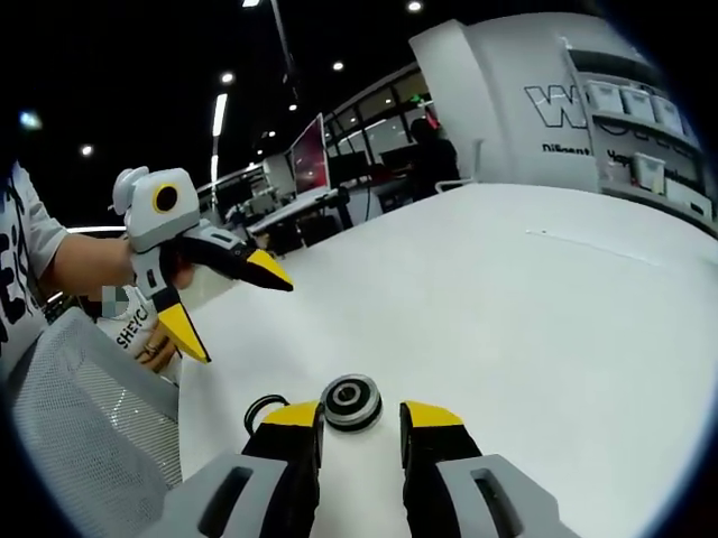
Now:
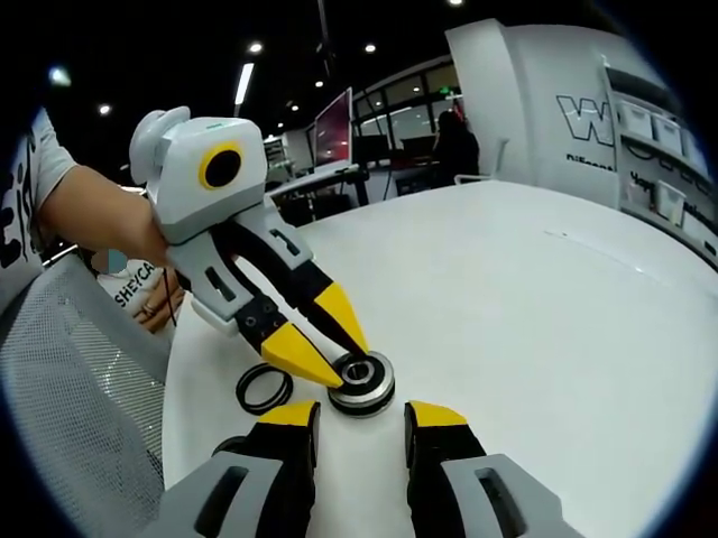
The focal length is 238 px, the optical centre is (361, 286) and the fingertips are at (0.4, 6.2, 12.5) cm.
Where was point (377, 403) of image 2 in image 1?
[366, 418]
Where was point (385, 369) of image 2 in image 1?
[370, 389]
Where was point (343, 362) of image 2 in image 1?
[333, 387]
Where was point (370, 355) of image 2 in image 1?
[357, 378]
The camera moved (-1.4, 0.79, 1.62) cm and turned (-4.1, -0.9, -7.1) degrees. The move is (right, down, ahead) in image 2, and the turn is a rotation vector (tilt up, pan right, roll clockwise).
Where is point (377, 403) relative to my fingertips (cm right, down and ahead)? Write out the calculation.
Same point in image 1: (366, 418)
Lens distortion: too large to triangulate
Depth ~ 12.3 cm
Right of the camera ~ 0.9 cm
Down from the camera ~ 6.6 cm
From the fingertips = (right, down, depth) - fingertips = (0.9, 6.6, 12.3) - (0.4, 6.2, 12.5) = (0.5, 0.4, -0.2) cm
Would the fingertips close on that exact spot? yes
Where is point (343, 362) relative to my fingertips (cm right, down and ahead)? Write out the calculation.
Same point in image 1: (333, 387)
Lens distortion: too large to triangulate
Depth ~ 14.3 cm
Right of the camera ~ -1.1 cm
Down from the camera ~ 4.8 cm
From the fingertips = (right, down, depth) - fingertips = (-1.1, 4.8, 14.3) - (0.4, 6.2, 12.5) = (-1.5, -1.4, 1.8) cm
Would the fingertips close on that exact spot? no
